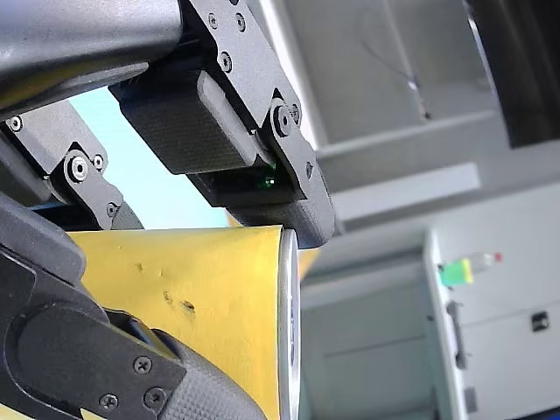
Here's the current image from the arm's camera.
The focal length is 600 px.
pixel (483, 311) camera depth:
2.1 m
dist pixel (385, 196) to pixel (483, 311):
0.7 m
viewer distance to pixel (376, 152):
2.4 m
depth reading for pixel (398, 77):
2.3 m
pixel (525, 247) z-depth:
2.0 m
sensor-to-pixel (385, 196) distance:
2.4 m
pixel (352, 140) camera range:
2.4 m
